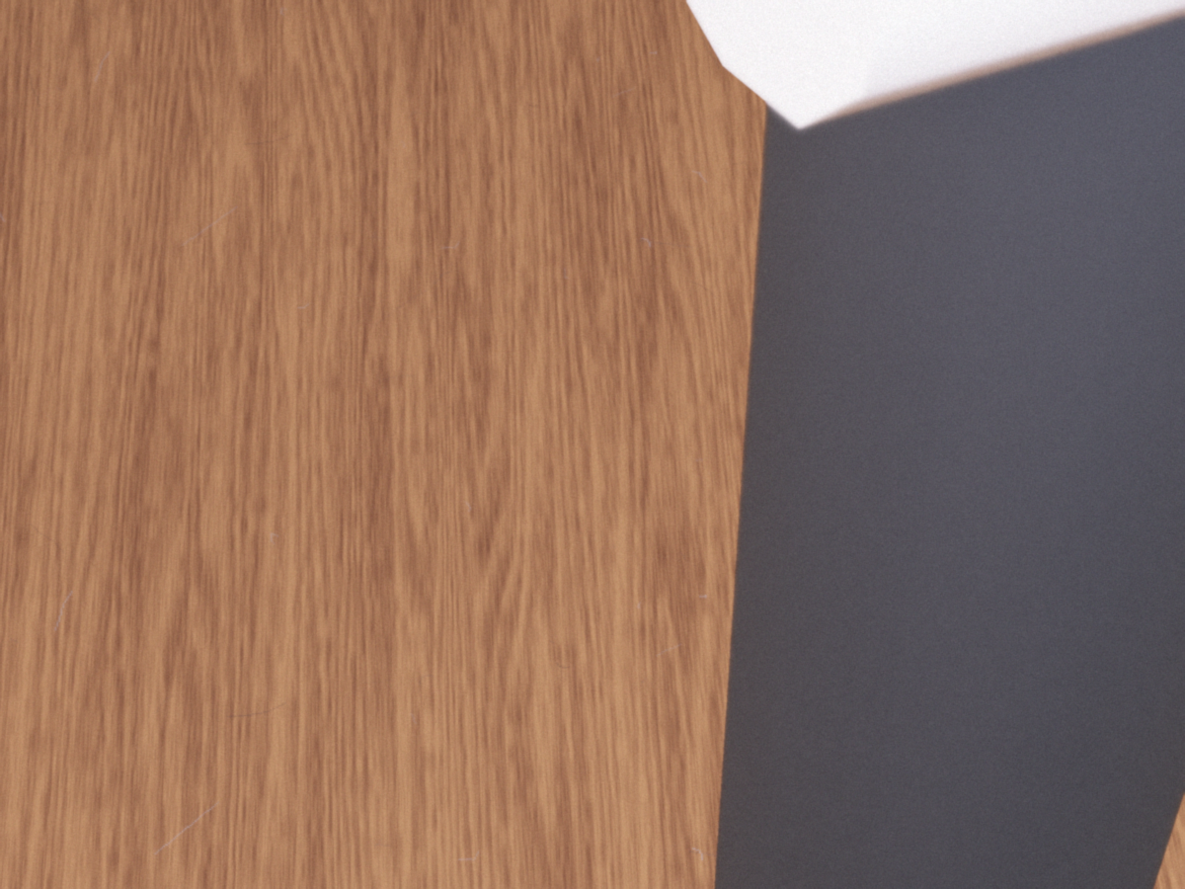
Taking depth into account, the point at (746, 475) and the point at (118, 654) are 61.5 cm apart.
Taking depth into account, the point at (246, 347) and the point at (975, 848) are 68.2 cm apart.
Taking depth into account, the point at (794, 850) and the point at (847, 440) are 9.9 cm apart.
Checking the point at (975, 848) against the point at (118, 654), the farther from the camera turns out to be the point at (118, 654).
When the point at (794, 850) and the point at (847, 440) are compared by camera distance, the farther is the point at (794, 850).
